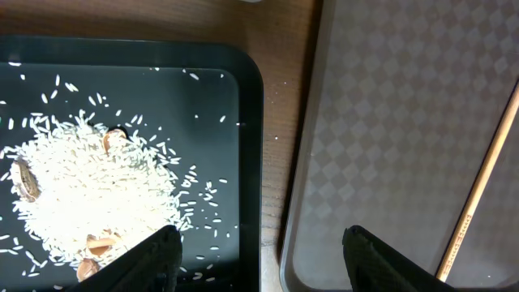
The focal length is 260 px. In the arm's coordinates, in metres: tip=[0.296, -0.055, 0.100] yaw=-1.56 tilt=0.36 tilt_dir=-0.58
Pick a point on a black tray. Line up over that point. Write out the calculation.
Black tray: at (243, 162)
Spot straight below the gripper: (231, 169)
Error right in the image ≈ 0.009 m
Error up in the image ≈ 0.006 m
Image right, in the arm's axes = (cos(yaw), sin(yaw)) = (cos(-1.56), sin(-1.56)) = (0.011, -1.000)
Image up, in the arm's axes = (-sin(yaw), cos(yaw)) = (1.000, 0.011)
Move = error right × image right + error up × image up = 0.009 × (0.011, -1.000) + 0.006 × (1.000, 0.011) = (0.006, -0.009) m
Goal = tip + move = (0.296, -0.055) + (0.006, -0.009) = (0.302, -0.064) m
Distance to move = √(0.006² + (-0.009)²) = 0.011 m
Lined up before the move (within 0.02 m)? 0.011 < 0.02, so yes
